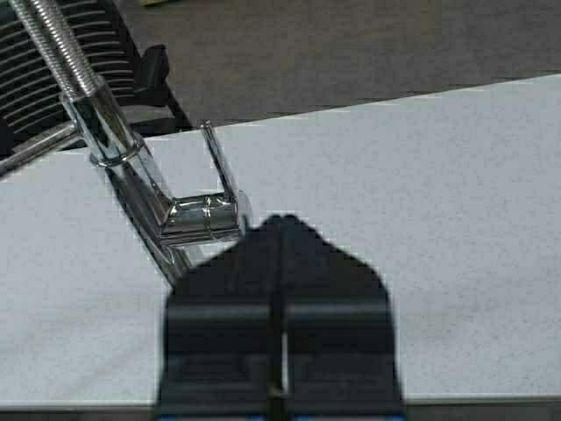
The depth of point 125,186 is 39.0 centimeters.
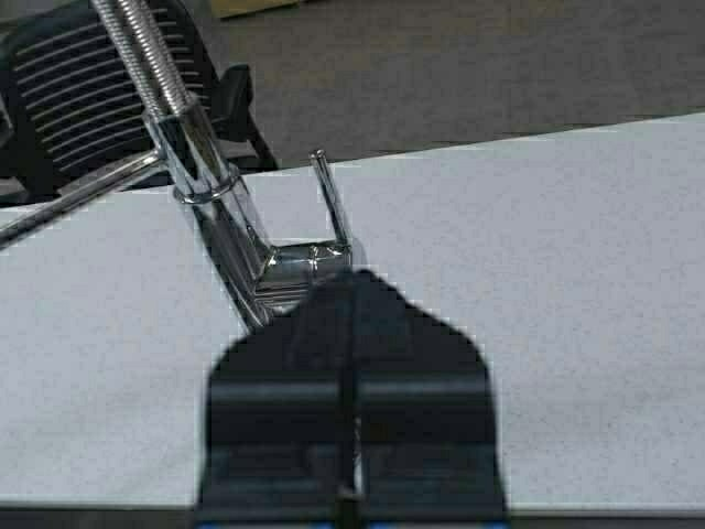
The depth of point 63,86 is 136.2 centimeters.
